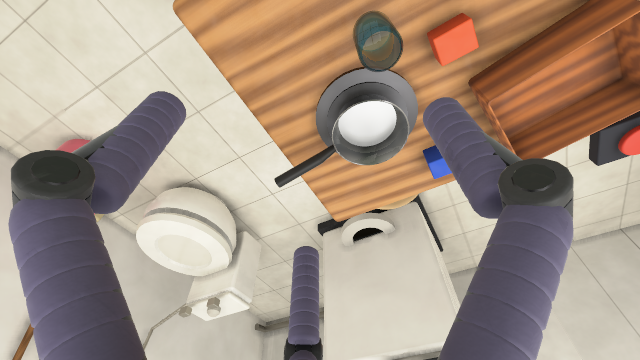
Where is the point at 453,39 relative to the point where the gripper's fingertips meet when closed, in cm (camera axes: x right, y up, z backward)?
(21.4, 21.5, -33.8)

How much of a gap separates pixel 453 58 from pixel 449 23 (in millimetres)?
53

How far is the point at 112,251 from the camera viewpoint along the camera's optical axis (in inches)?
71.03

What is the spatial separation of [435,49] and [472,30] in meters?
0.056

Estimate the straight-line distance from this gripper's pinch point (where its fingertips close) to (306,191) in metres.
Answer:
1.596

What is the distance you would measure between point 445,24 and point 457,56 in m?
0.054

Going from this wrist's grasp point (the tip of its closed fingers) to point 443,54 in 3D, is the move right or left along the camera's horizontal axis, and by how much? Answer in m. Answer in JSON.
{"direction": "right", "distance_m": 0.204}

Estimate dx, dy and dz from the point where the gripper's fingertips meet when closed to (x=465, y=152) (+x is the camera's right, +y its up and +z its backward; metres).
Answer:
(0.047, 0.003, 0.046)

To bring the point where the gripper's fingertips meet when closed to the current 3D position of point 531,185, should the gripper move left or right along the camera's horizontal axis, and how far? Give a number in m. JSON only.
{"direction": "right", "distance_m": 0.052}

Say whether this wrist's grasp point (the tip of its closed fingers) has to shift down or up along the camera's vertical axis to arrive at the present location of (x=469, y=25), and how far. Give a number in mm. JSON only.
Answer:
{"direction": "up", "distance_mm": 230}

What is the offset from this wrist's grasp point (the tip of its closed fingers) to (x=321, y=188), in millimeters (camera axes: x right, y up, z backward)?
(10, -25, -599)

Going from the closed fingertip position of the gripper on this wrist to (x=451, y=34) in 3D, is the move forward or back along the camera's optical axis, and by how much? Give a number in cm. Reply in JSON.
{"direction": "forward", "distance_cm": 33.4}

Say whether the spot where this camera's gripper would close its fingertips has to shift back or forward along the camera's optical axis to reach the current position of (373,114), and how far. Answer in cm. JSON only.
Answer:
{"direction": "forward", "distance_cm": 44.0}

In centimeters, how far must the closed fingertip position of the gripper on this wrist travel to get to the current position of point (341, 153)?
45.3

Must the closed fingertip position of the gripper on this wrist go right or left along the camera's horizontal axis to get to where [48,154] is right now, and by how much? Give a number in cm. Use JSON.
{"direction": "left", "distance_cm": 5.4}

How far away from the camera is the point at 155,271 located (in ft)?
6.584

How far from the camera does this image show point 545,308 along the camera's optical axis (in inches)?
2.16

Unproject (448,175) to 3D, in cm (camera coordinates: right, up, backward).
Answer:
(30.1, 1.1, -70.3)

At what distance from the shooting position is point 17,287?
1367mm

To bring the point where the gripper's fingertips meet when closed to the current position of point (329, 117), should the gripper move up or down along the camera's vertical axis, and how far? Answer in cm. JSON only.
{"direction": "up", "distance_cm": 11.6}
